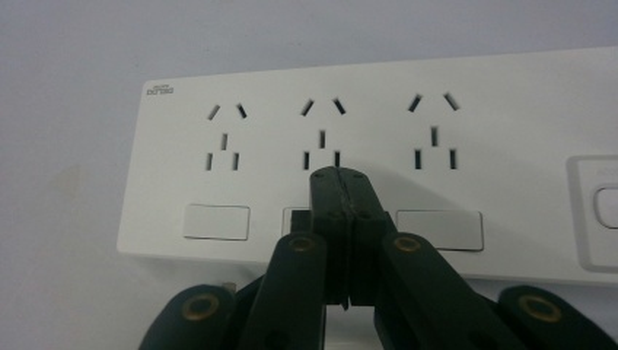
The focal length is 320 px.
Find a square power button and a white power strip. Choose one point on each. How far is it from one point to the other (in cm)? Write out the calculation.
Square power button: at (593, 169), depth: about 10.8 cm
White power strip: at (477, 134), depth: about 12.0 cm
Gap across the image: about 3.6 cm
Depth gap = 12.0 - 10.8 = 1.2 cm
Total distance = sqrt(gap across the image^2 + depth gap^2) = sqrt(3.6^2 + 1.2^2) = 3.8 cm
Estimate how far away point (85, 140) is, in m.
0.19
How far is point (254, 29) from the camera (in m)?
0.18
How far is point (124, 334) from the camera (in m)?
0.16
